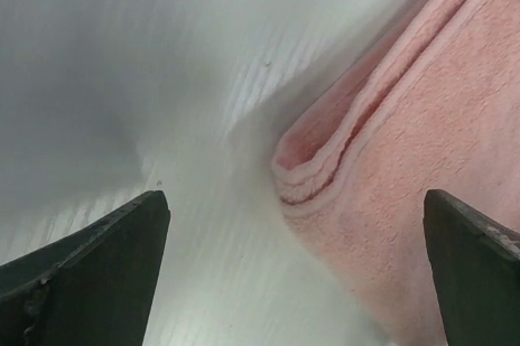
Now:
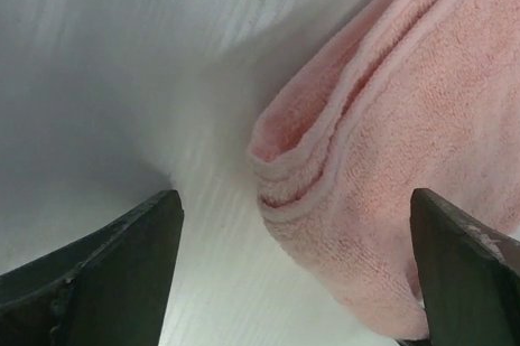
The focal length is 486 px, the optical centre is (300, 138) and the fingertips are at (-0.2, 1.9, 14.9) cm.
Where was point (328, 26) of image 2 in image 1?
[328, 83]
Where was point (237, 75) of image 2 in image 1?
[250, 129]
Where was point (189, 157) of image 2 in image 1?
[213, 192]
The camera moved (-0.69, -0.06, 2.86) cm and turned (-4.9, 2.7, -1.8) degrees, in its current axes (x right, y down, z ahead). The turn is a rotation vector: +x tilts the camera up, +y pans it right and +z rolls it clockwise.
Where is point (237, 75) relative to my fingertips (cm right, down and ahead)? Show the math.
Match in image 1: (250, 129)
Lens distortion: small, but there's too little parallax to triangulate reliably
Depth: about 14.4 cm
Right of the camera = (x - centre x) * depth / focal length = (237 - 300) * 14.4 / 486 = -1.9 cm
Down from the camera = (y - centre y) * depth / focal length = (75 - 138) * 14.4 / 486 = -1.9 cm
From the fingertips = (right, down, depth) - fingertips = (-1.9, -1.9, 14.4) - (-0.2, 1.9, 14.9) = (-1.7, -3.8, -0.5) cm
Is that point where the fingertips would close? no
